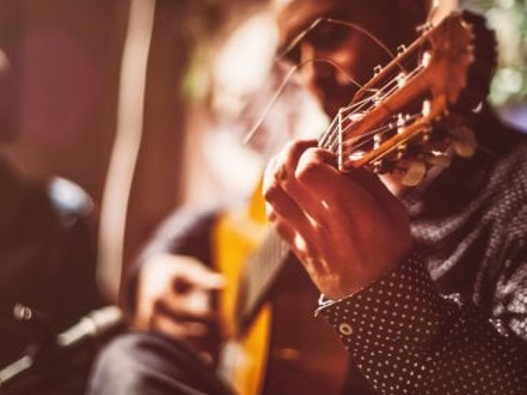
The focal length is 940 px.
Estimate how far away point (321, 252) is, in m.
1.107
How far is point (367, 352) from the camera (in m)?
1.110
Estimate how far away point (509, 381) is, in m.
1.074
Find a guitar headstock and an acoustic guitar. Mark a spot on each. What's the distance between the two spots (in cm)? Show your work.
Guitar headstock: at (419, 101), depth ~ 97.7 cm
Acoustic guitar: at (375, 144), depth ~ 101.4 cm
Gap across the image ~ 5.5 cm
Depth gap = 101.4 - 97.7 = 3.7 cm
Total distance = sqrt(gap across the image**2 + depth gap**2) = sqrt(5.5**2 + 3.7**2) = 6.6 cm
